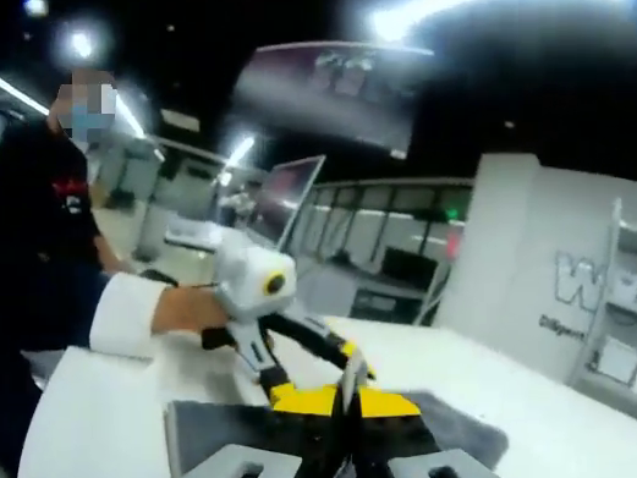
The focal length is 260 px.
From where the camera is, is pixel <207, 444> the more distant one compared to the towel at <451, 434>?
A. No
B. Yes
A. No

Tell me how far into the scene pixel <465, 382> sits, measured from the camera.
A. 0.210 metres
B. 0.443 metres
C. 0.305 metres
B. 0.443 metres

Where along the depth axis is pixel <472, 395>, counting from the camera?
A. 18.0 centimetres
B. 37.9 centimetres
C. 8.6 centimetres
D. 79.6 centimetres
B. 37.9 centimetres

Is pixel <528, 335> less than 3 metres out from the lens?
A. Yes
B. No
A. Yes

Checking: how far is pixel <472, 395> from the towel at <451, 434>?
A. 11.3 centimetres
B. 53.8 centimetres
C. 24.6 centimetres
C. 24.6 centimetres

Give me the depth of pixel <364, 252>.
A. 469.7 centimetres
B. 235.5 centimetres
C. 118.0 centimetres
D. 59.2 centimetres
A. 469.7 centimetres

